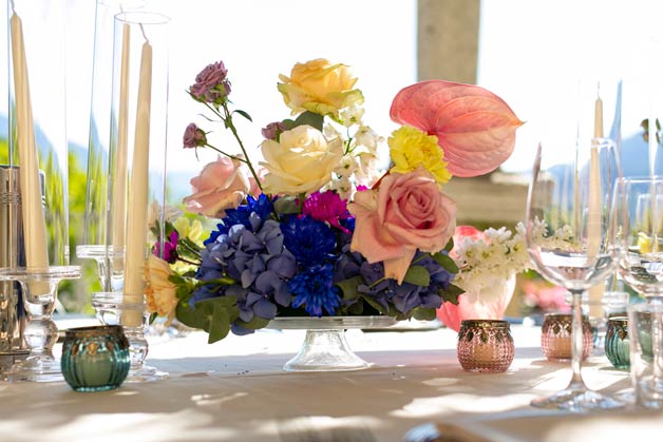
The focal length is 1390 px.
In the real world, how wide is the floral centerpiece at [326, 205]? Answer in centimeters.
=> 45 centimeters.
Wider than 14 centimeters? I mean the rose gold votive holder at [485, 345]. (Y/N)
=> N.
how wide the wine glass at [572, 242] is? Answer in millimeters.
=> 80 millimeters.
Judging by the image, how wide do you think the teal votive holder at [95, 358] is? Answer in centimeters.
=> 7 centimeters.
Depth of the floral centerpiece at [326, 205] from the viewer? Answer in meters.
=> 1.56 meters.
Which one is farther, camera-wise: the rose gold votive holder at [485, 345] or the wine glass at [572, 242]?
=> The rose gold votive holder.
